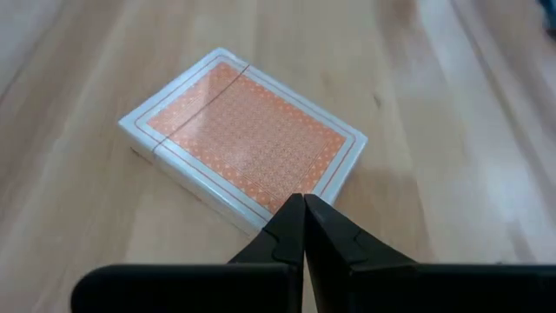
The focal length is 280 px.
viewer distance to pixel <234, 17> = 14.9 centimeters.
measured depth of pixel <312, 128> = 12.3 centimeters.
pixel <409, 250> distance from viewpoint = 10.5 centimeters.
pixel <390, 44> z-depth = 15.9 centimeters.
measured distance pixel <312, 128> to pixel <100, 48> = 10.2 centimeters.
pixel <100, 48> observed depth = 12.6 centimeters.
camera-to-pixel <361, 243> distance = 6.7 centimeters.
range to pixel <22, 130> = 10.3 centimeters.
